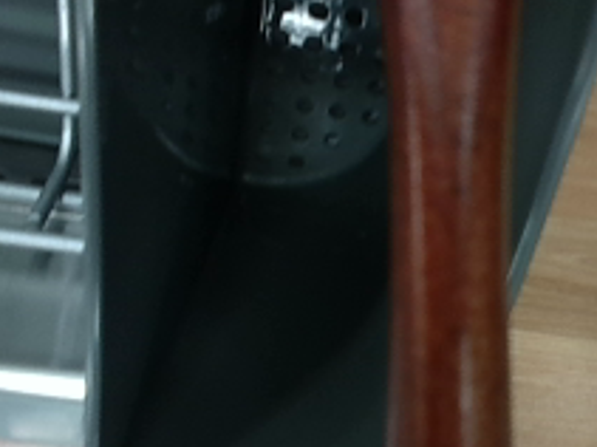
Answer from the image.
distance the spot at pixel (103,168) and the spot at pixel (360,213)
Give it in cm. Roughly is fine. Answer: Roughly 10 centimeters.
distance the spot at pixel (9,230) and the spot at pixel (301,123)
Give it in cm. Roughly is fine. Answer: Roughly 7 centimeters.
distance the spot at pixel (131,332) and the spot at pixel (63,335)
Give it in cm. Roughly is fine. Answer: Roughly 5 centimeters.
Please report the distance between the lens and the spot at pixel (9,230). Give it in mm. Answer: 203 millimeters, roughly.
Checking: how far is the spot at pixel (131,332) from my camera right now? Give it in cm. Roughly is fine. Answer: Roughly 14 centimeters from the viewpoint.
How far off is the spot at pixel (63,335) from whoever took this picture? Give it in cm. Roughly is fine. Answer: Roughly 18 centimeters.
